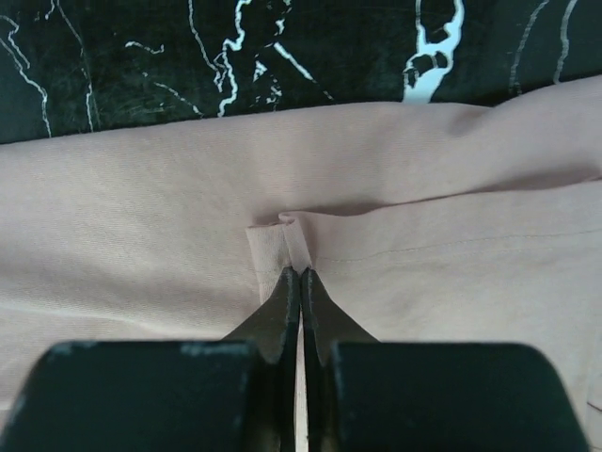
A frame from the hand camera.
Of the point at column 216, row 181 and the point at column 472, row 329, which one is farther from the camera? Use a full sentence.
In terms of distance to the camera, between the point at column 472, row 329 and the point at column 216, row 181 the larger belongs to the point at column 472, row 329.

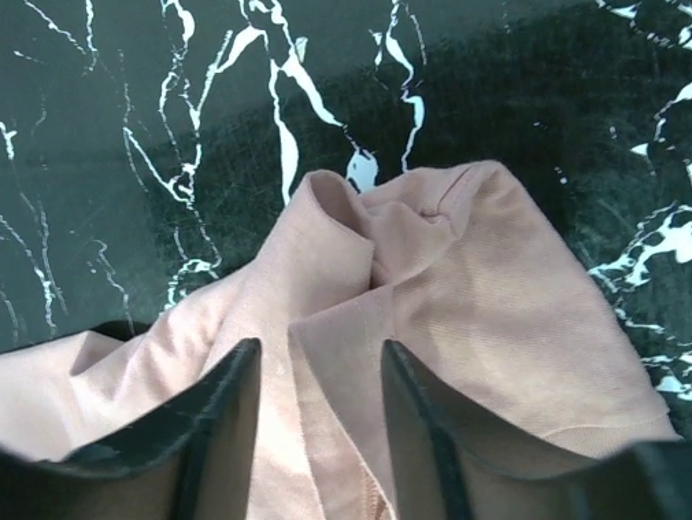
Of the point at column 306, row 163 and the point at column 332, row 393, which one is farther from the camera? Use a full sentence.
In terms of distance to the camera, between the point at column 332, row 393 and the point at column 306, row 163 the larger belongs to the point at column 306, row 163.

